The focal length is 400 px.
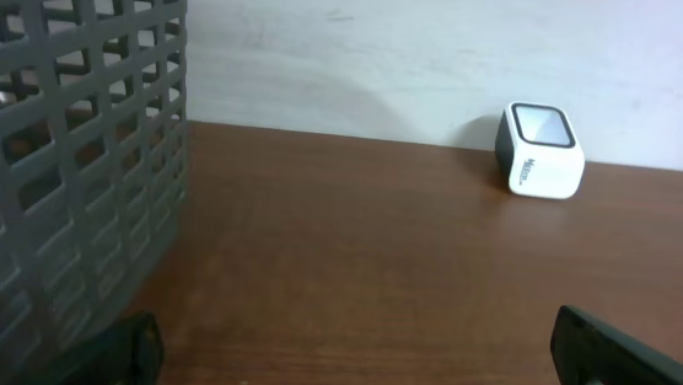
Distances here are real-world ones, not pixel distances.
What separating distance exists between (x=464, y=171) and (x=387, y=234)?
19.9 centimetres

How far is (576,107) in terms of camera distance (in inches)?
22.75

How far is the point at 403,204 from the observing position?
466 millimetres

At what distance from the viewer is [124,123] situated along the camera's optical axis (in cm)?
24.6

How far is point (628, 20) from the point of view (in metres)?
0.51

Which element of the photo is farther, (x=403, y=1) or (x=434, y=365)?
(x=403, y=1)

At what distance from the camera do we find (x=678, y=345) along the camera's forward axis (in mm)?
308

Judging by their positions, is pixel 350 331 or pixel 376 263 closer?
pixel 350 331

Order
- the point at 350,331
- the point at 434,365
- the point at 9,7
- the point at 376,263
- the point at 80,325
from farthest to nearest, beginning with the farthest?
1. the point at 376,263
2. the point at 350,331
3. the point at 434,365
4. the point at 80,325
5. the point at 9,7

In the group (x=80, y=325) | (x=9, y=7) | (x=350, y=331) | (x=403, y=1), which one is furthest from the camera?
(x=403, y=1)

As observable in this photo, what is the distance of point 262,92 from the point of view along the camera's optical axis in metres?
0.62

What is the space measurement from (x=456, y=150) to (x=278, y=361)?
0.44m

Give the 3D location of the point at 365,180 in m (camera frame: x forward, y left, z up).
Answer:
(0.510, -0.031, 0.016)

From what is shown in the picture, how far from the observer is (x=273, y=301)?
325 mm

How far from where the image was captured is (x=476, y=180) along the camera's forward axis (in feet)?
1.74

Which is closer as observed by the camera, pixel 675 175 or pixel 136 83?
pixel 136 83

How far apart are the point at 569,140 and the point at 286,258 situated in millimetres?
386

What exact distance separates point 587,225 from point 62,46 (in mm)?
505

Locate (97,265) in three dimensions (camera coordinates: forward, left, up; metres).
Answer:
(0.248, 0.147, -0.044)

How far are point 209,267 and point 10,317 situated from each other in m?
0.17

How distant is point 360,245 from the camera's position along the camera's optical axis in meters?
0.39

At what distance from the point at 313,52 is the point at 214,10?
0.483ft

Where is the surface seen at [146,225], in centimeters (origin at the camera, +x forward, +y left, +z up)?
(30.4, 14.5, -2.5)
